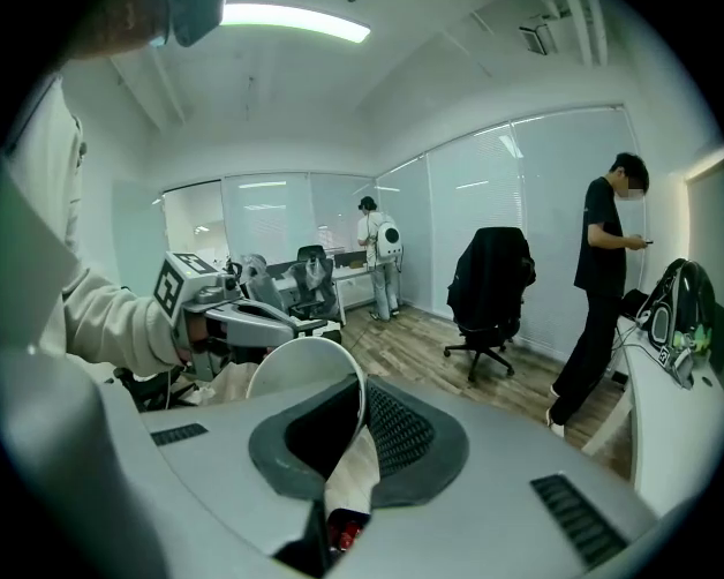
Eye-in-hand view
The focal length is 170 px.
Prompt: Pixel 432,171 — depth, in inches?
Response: roughly 70.4 in

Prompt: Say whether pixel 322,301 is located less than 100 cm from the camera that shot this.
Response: no

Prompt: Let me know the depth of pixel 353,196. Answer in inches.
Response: roughly 100.6 in

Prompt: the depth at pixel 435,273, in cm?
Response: roughly 223.1 cm

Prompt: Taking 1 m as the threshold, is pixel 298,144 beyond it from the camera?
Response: yes

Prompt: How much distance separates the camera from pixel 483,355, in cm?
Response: roughly 141.4 cm

